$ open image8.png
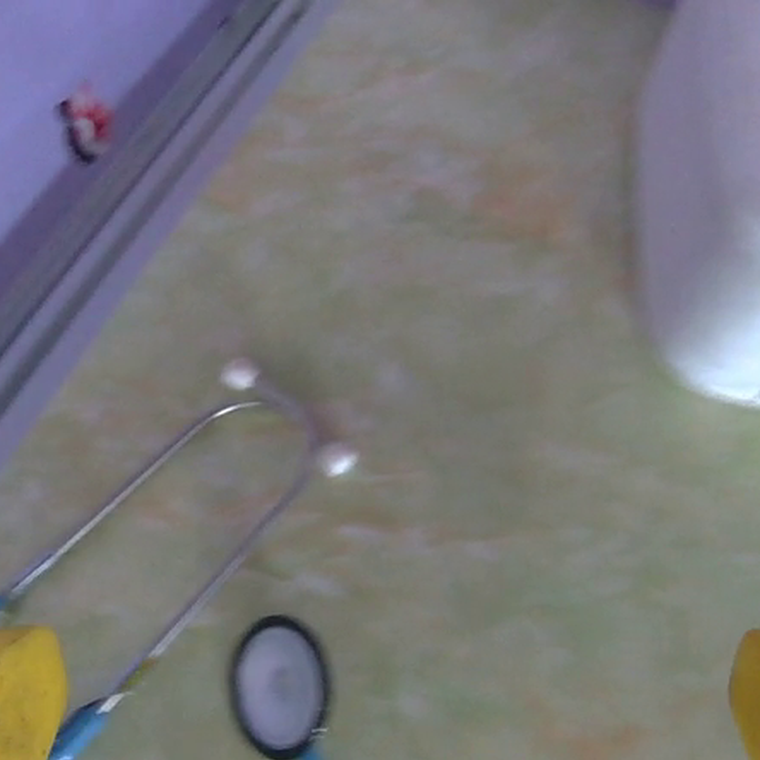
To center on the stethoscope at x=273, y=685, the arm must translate left.
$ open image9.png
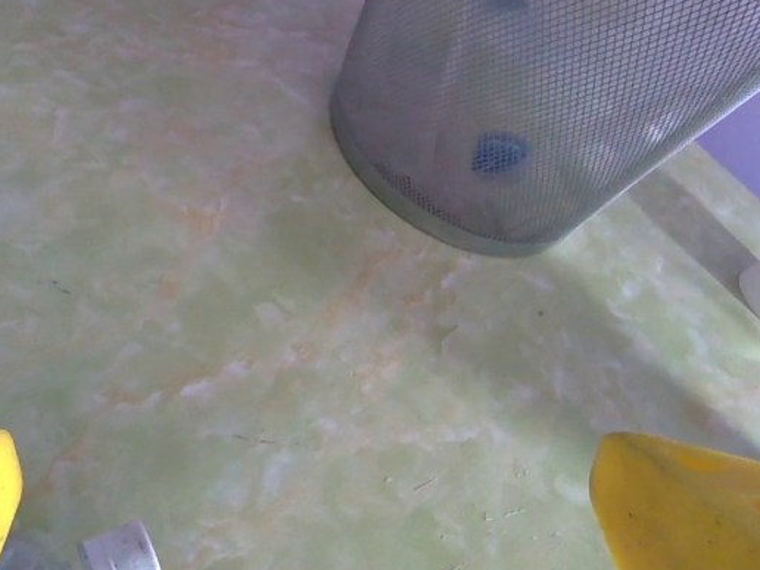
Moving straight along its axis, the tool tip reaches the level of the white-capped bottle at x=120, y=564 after 4.4 cm.
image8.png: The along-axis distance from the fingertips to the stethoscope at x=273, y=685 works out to 8.7 cm.
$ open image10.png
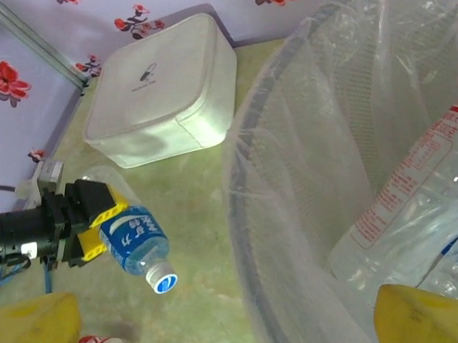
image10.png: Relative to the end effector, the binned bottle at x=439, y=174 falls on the right.
